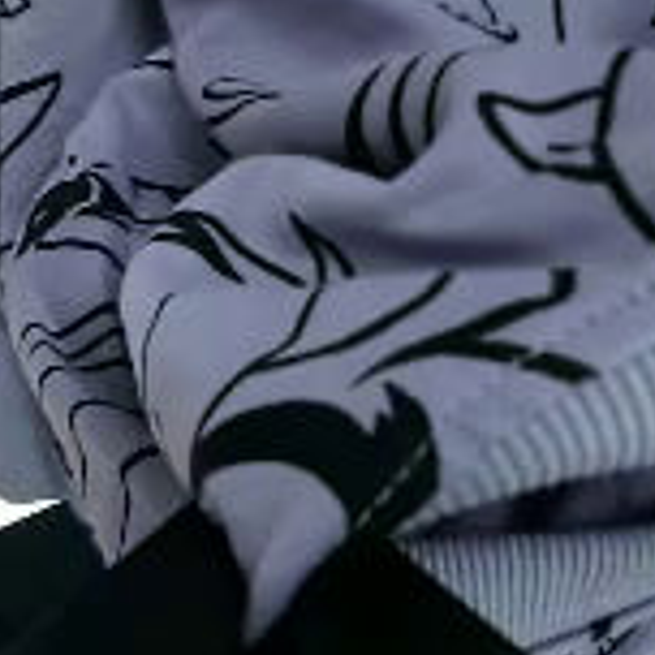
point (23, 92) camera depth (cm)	25.3
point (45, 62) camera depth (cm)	25.2
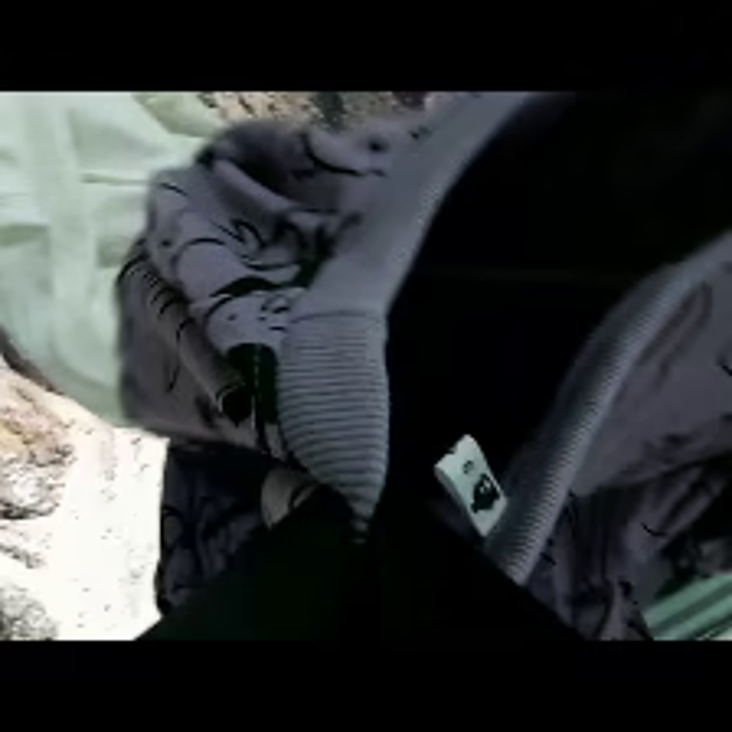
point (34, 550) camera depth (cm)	47.1
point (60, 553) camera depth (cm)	47.4
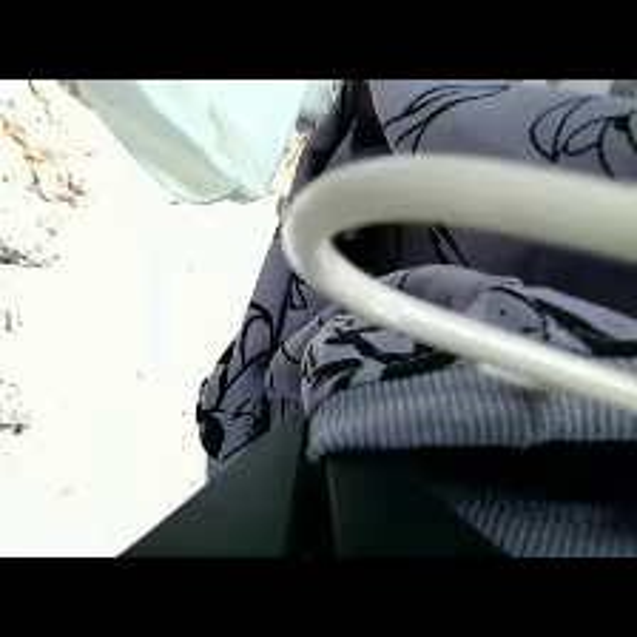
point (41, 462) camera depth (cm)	29.7
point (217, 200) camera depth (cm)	29.9
